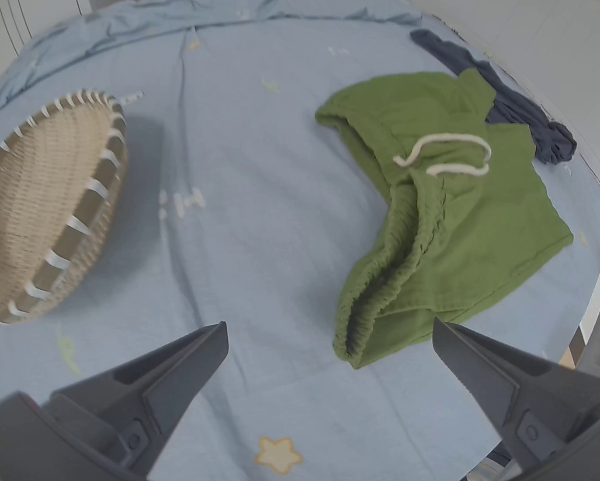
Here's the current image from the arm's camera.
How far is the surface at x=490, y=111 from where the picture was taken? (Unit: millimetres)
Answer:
333 mm.
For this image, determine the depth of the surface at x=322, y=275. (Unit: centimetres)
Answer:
Roughly 20.6 cm from the viewpoint.
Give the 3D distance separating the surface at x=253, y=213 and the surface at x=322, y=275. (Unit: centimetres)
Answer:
About 8.9 cm, straight-line.
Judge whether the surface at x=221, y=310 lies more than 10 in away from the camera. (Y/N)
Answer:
N
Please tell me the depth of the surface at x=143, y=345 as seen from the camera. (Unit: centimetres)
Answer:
Somewhere near 17.0 cm.
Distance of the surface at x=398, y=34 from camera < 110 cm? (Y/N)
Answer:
Y
